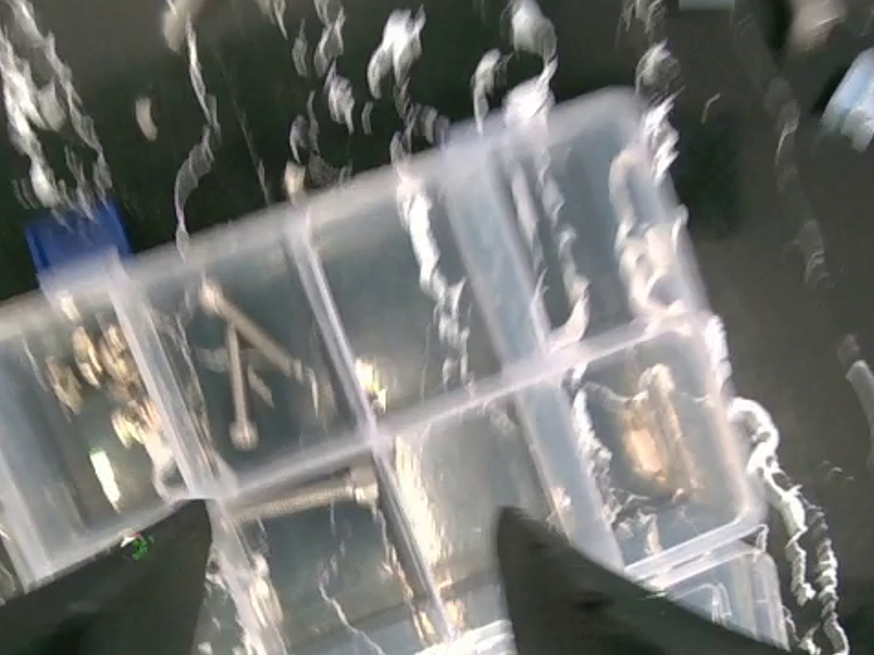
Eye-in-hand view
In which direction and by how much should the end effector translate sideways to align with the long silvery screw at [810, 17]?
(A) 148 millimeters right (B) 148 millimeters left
(A)
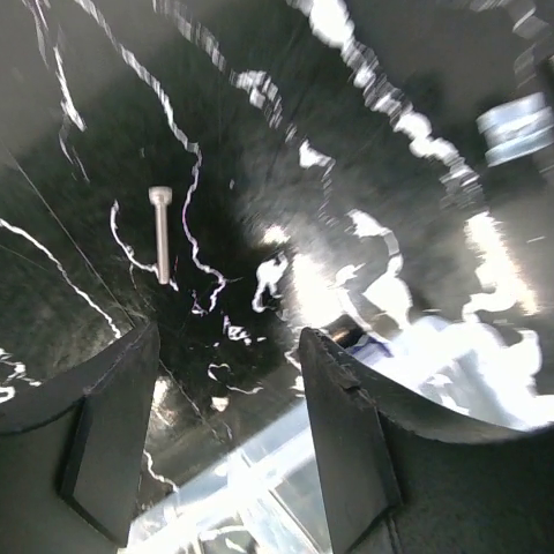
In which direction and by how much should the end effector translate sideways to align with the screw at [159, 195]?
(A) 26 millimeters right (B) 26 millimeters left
(B)
